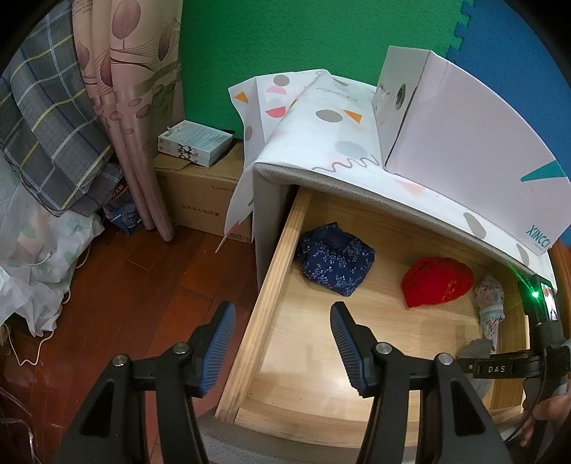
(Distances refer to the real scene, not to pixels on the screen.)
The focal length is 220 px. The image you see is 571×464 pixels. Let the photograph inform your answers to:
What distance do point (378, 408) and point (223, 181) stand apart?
486 millimetres

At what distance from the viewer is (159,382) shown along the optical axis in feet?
0.180

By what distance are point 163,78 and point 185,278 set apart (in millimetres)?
522

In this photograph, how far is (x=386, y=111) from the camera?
0.597 feet

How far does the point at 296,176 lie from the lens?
15.7cm

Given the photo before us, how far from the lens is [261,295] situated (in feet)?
0.555

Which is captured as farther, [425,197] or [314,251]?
[314,251]

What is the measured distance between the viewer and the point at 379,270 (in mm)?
271

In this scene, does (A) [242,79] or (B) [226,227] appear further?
(A) [242,79]

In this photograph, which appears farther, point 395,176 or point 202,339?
point 395,176

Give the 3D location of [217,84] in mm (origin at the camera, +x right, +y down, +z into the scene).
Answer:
(-166, -420, 443)

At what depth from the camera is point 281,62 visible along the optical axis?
377mm

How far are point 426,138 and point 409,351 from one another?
0.766 feet

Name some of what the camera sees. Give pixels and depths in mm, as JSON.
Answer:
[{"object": "open drawer", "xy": [271, 286], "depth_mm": 173}]

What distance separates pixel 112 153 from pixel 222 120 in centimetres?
32.2

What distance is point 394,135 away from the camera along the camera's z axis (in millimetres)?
148

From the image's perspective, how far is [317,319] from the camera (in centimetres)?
23.2

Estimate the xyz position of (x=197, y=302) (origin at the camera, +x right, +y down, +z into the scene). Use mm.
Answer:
(-220, 149, 537)
